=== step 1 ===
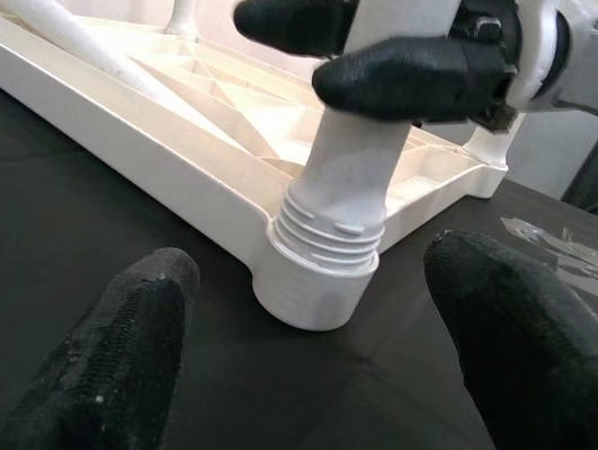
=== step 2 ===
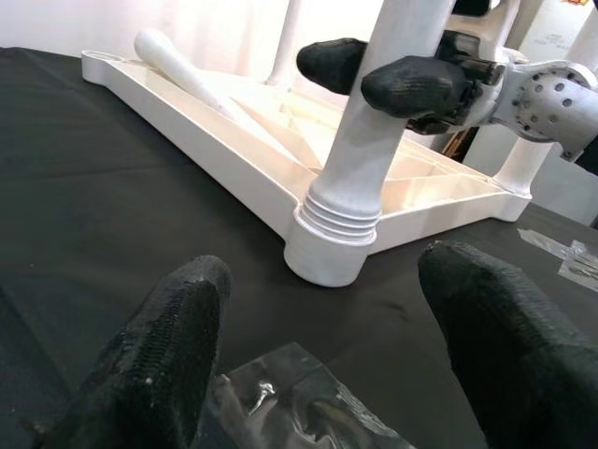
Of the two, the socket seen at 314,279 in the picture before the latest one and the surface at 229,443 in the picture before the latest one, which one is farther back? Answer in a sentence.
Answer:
Comparing the socket seen at 314,279 in the picture before the latest one with the surface at 229,443 in the picture before the latest one, the object at greater depth is the socket seen at 314,279 in the picture before the latest one.
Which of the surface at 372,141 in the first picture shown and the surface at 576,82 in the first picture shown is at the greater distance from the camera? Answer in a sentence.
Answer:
Of the surface at 372,141 in the first picture shown and the surface at 576,82 in the first picture shown, the camera is farther from the surface at 576,82 in the first picture shown.
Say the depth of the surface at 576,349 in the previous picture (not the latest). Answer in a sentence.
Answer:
From where the picture was taken, the surface at 576,349 in the previous picture (not the latest) is about 6.2 cm away.
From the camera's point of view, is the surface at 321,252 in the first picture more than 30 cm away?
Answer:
no
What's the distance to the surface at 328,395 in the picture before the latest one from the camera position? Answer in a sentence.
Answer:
The surface at 328,395 in the picture before the latest one lies at roughly 20.6 cm from the camera.
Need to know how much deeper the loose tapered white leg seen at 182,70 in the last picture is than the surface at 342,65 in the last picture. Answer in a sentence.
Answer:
Measured from the camera, the loose tapered white leg seen at 182,70 in the last picture sits behind the surface at 342,65 in the last picture by 26.5 cm.
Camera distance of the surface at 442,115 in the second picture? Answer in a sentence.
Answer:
In camera coordinates, the surface at 442,115 in the second picture has a depth of 24.1 cm.
